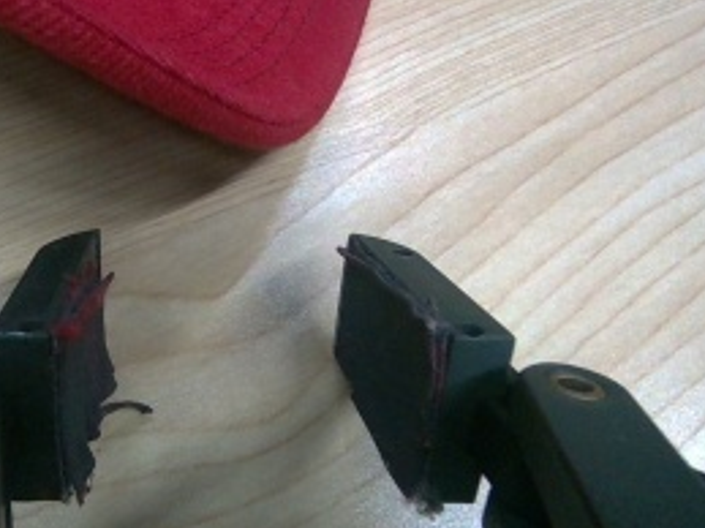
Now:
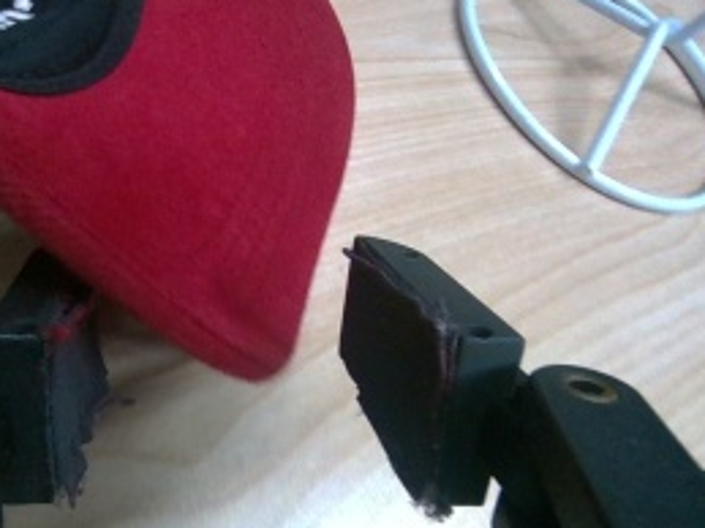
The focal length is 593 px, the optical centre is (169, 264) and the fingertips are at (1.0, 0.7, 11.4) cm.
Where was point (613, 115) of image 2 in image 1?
out of view
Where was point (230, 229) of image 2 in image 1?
[220, 30]
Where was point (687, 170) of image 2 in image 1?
out of view
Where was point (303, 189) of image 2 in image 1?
[320, 3]
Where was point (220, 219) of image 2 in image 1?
[208, 21]
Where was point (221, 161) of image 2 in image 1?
out of view
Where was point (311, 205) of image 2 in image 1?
[327, 33]
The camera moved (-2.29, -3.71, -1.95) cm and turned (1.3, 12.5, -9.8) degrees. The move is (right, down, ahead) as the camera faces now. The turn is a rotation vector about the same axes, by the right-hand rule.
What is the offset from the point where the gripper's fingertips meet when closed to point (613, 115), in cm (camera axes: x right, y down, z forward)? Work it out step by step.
Match in image 1: out of view, so can't triangulate
Estimated depth: about 21.2 cm
Right of the camera: about 16.1 cm
Down from the camera: about -5.4 cm
From the fingertips = (right, down, depth) - fingertips = (16.1, -5.4, 21.2) - (1.0, 0.7, 11.4) = (15.1, -6.1, 9.8) cm
Between the fingers? no
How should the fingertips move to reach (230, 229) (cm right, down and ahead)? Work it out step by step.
Match in image 1: (220, 30)
Lens distortion: small
With the camera's turn undone = (220, 30) rotated by (-1.3, -12.5, 9.8) degrees = (129, 47)
Parallax in y = 47 - 229 = -182 px
Pixels from centre = 47 - 264 = -217 px
Depth = (focal length * move down - pixels from centre * move ahead) / parallax = (593 * (-3.71) - (-217) * (-1.95)) / (-182) = (-2200.03 - 423.15) / (-182) = -2623.18 / (-182) = 14.4 cm
Right of the camera = (x - centre x) * depth / focal length = (230 - 169) * 14.4 / 593 = 1.5 cm
Down from the camera = (y - centre y) * depth / focal length = (229 - 264) * 14.4 / 593 = -0.8 cm
From the fingertips = (right, down, depth) - fingertips = (1.5, -0.8, 14.4) - (1.0, 0.7, 11.4) = (0.5, -1.5, 3.0) cm
Between the fingers? no
